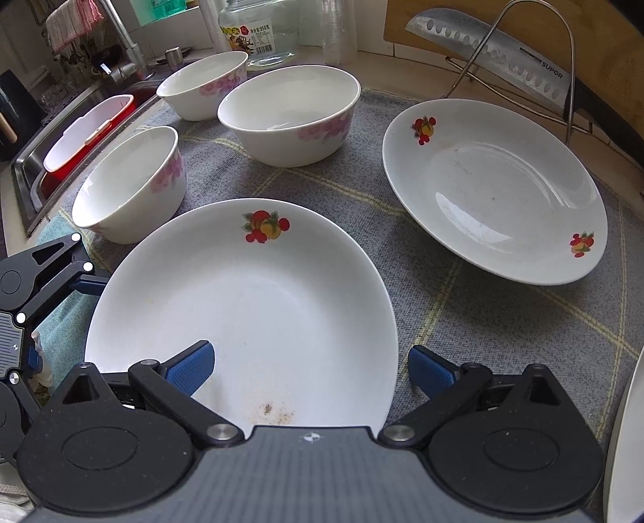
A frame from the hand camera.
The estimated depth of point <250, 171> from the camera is 23.5 cm.
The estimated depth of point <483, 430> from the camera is 5.0 cm.
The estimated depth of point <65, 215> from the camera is 26.2 cm.
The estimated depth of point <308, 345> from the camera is 15.5 cm.
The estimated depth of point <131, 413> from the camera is 5.6 cm.
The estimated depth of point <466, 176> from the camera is 19.6 cm.
